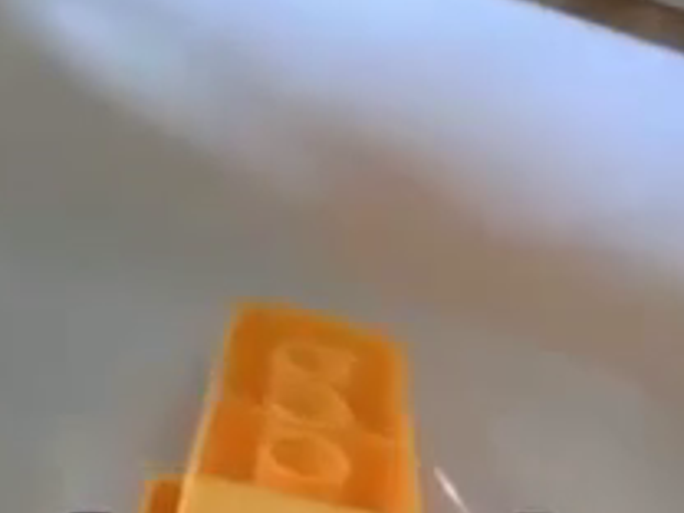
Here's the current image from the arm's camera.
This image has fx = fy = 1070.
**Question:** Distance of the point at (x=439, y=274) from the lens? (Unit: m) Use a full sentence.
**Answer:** The camera depth at the point at (x=439, y=274) is 0.212 m.

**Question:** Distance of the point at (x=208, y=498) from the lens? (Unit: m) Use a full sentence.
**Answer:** From where the picture was taken, the point at (x=208, y=498) is about 0.136 m away.

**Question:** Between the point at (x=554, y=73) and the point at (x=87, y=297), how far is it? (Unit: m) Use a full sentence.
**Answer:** In the real scene, the point at (x=87, y=297) and the point at (x=554, y=73) are separated by 0.098 m, point to point.

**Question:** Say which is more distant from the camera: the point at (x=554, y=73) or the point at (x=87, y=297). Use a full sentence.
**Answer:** Comparing the point at (x=87, y=297) and the point at (x=554, y=73), the more distant object is the point at (x=87, y=297).

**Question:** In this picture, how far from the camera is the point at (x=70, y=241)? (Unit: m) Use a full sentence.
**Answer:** Looking through the camera, the point at (x=70, y=241) is about 0.211 m away.

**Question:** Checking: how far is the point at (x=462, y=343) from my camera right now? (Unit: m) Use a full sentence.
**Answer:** The depth of the point at (x=462, y=343) is 0.213 m.

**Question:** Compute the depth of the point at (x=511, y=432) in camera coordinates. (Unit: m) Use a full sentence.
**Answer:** The distance from the camera to the point at (x=511, y=432) is 0.207 m.

